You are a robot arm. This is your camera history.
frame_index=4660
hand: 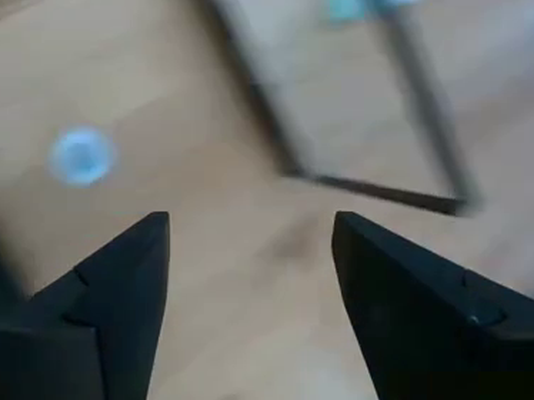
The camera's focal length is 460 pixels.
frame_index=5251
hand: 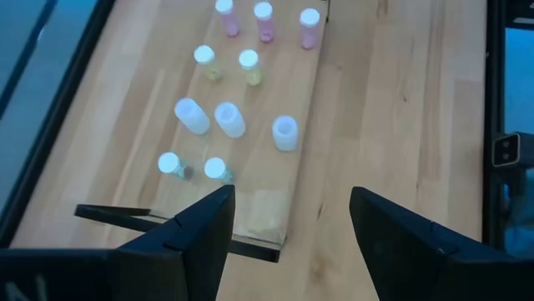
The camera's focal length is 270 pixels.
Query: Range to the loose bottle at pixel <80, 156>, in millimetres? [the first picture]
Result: 325
